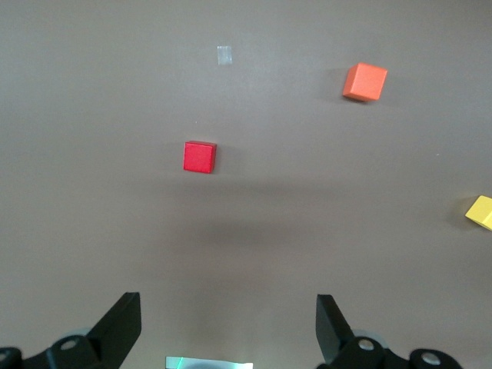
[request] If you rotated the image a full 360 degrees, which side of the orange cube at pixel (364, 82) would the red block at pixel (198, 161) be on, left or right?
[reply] Left.
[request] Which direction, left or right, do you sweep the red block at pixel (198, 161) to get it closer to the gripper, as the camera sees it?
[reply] Right.
